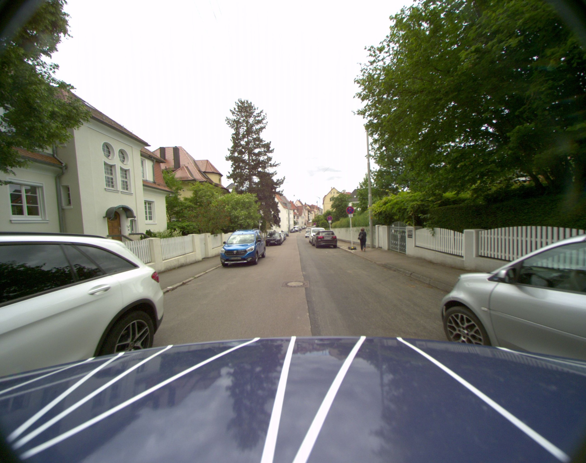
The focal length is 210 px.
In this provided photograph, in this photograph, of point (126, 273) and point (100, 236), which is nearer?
point (126, 273)

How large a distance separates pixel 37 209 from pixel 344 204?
5463 cm

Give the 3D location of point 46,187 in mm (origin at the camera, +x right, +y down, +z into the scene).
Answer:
(-11709, -2188, 9735)

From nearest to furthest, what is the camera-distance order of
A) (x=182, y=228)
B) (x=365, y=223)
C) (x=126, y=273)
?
(x=126, y=273) < (x=365, y=223) < (x=182, y=228)

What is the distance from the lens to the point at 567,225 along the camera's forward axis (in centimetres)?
462

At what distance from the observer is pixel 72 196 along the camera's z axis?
402 inches

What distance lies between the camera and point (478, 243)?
6464mm

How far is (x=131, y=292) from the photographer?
2465 millimetres

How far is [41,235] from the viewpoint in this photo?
9530mm

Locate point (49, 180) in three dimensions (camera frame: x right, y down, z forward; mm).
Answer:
(-11738, -2548, 9859)

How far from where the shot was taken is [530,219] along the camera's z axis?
17.5 ft

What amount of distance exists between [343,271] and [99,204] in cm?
1343

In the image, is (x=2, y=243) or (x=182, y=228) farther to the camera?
(x=182, y=228)

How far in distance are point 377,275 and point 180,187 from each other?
2089 cm

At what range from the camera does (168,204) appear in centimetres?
1980

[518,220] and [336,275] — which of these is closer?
[518,220]

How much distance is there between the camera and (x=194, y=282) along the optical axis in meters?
7.51

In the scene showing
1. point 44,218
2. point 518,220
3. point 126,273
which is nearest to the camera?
point 126,273

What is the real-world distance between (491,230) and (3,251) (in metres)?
16.3

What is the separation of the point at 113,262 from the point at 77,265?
0.43 meters

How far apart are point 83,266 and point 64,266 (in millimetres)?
159

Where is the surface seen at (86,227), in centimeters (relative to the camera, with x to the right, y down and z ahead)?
(-1066, -31, 1058)

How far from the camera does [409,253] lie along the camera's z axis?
10.4m
